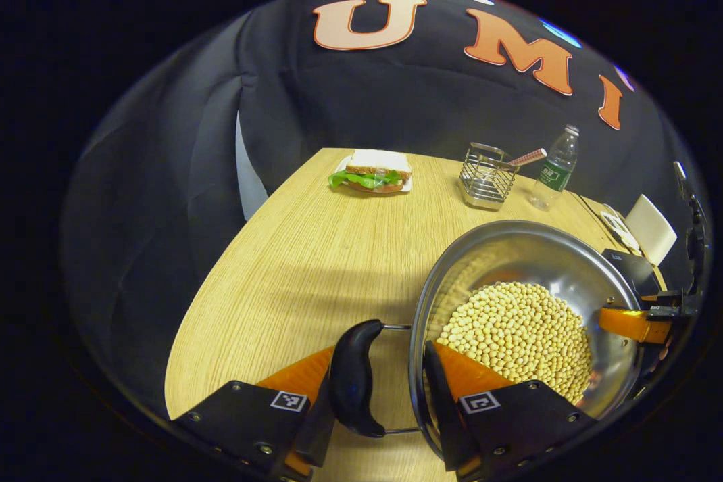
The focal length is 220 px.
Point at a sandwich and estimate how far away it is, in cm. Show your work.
Position in the image: (378, 171)
Edges: (343, 168), (411, 174)
Size in the image = √((411 - 343)² + (174 - 168)²) = 68 px
Physical size ≈ 10.8 cm
Depth = focal length × physical size / size in the image = 220 × 10.8 / 68 = 34.9 cm
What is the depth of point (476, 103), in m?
0.411
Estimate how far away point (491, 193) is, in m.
0.306
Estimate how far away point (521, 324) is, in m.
0.168
